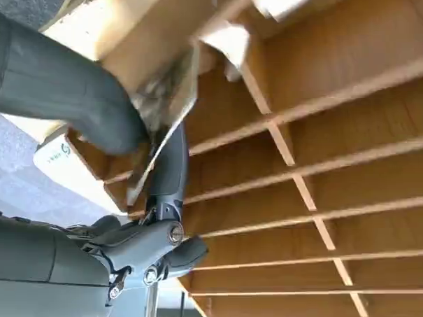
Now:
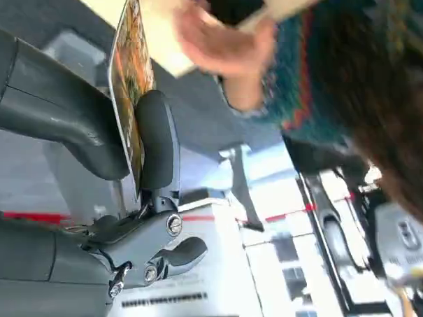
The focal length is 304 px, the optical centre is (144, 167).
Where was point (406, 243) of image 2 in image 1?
out of view
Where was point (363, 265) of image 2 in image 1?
out of view
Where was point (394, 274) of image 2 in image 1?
out of view
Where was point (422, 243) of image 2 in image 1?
out of view
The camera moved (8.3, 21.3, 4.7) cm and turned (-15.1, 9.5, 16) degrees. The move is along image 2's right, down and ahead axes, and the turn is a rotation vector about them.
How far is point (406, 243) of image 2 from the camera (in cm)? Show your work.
Same point in image 1: out of view, so can't triangulate
Depth by eye ≈ 140.1 cm
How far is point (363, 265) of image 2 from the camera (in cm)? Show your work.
Same point in image 1: out of view, so can't triangulate
Depth by eye ≈ 156.0 cm
